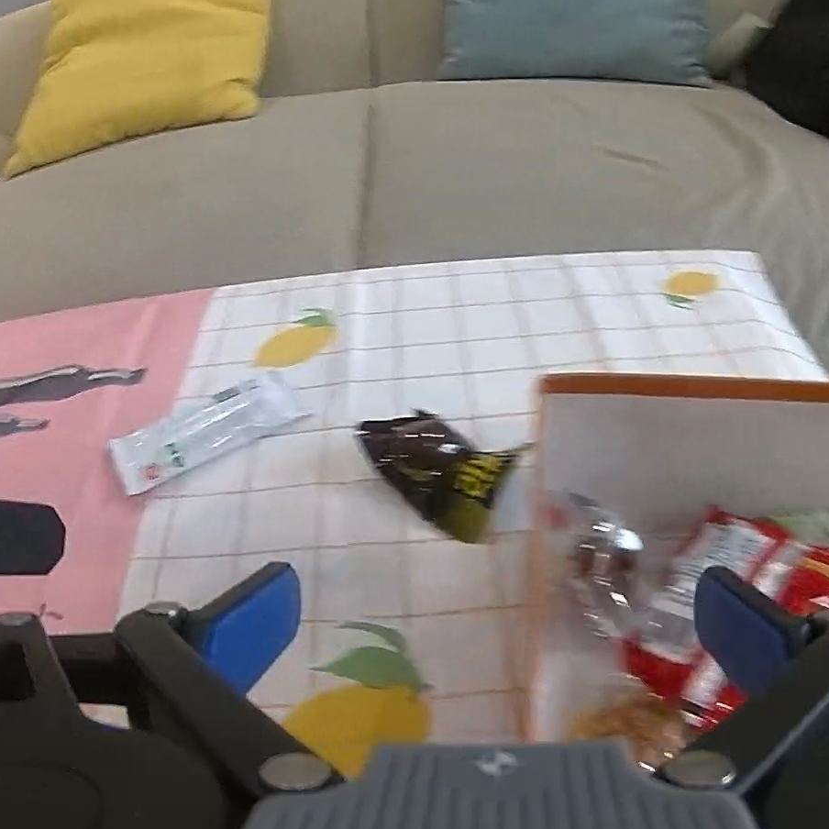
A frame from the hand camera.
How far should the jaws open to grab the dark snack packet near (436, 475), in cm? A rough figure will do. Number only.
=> 6
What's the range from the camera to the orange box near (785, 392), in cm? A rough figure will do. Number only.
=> 30
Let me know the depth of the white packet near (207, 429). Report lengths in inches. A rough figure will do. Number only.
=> 17
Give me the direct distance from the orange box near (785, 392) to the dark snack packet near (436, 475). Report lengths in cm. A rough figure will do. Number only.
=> 20
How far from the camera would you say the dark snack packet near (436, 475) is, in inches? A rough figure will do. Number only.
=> 15
